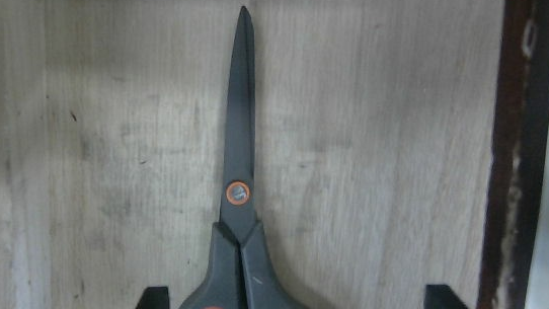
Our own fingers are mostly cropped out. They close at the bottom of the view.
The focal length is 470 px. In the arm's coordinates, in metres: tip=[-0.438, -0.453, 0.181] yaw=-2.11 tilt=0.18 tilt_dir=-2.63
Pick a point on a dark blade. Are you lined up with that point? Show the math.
Dark blade: pixel (238, 217)
Going straight down, the gripper lands at: (265, 233)
Offset right in the picture ≈ -0.012 m
Offset up in the picture ≈ 0.008 m
Picture right, in the arm's axes = (cos(yaw), sin(yaw)) = (cos(-2.11), sin(-2.11)) = (-0.513, -0.858)
Picture up, in the arm's axes = (-sin(yaw), cos(yaw)) = (0.858, -0.513)
Move = offset right · picture right + offset up · picture up = -0.012 · (-0.513, -0.858) + 0.008 · (0.858, -0.513) = (0.013, 0.006) m
Goal = tip + move = (-0.438, -0.453) + (0.013, 0.006) = (-0.425, -0.447) m
Length of the move = √(0.013² + 0.006²) = 0.014 m
Lined up (within 0.02 m)? 0.014 < 0.02, so yes
